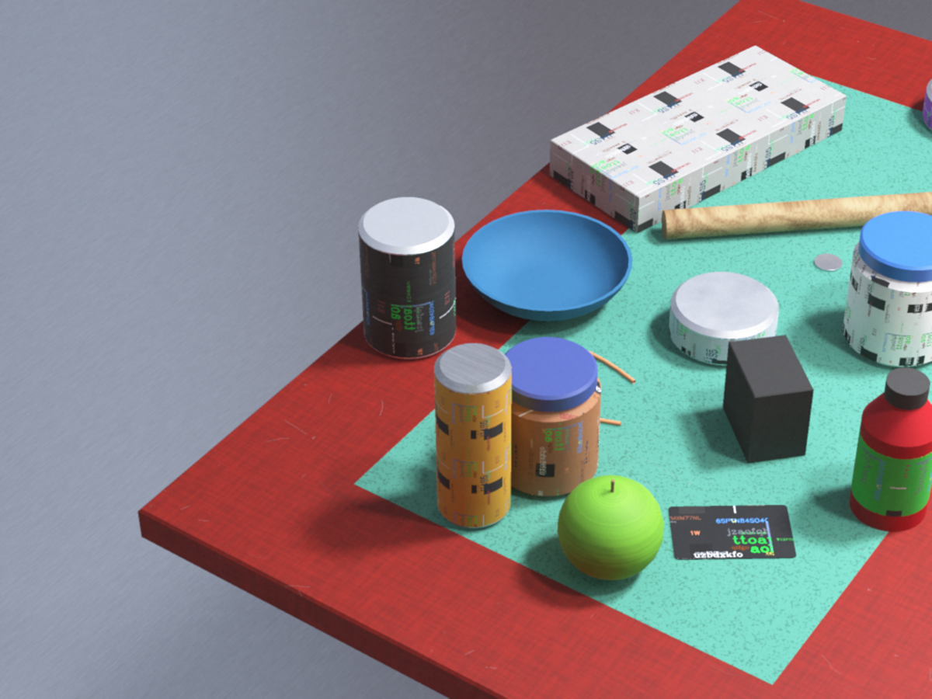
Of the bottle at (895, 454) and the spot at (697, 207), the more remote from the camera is the spot at (697, 207).
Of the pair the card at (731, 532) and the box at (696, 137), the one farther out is the box.
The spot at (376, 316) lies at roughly 5.2 ft from the camera.
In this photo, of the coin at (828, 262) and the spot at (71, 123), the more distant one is the spot at (71, 123).
